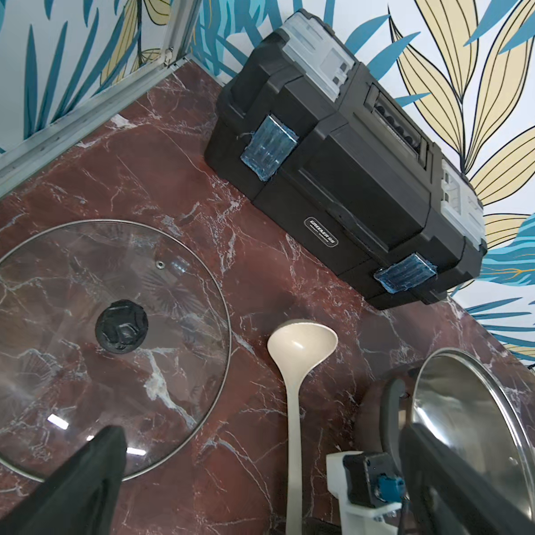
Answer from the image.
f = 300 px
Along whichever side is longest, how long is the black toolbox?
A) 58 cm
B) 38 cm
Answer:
B
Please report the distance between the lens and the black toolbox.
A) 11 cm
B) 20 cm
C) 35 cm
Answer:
C
